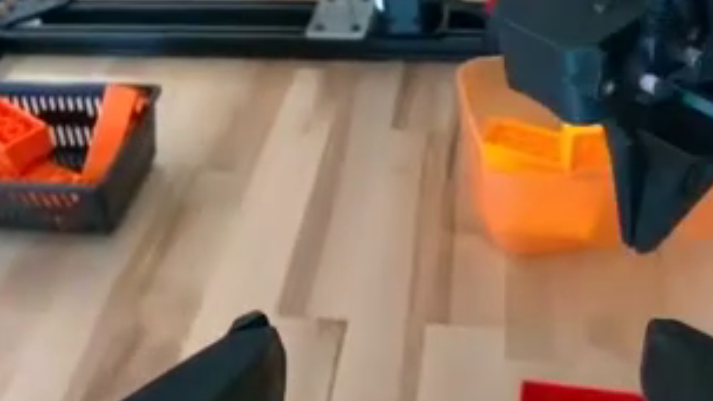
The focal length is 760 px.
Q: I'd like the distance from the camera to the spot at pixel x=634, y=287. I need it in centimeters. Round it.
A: 43 centimeters.
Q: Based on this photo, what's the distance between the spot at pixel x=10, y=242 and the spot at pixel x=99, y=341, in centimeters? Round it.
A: 12 centimeters.
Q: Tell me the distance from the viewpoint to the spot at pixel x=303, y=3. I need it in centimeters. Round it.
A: 69 centimeters.
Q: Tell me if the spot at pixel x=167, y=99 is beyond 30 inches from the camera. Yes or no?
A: No.
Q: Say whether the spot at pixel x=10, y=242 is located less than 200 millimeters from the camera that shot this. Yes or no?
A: No.
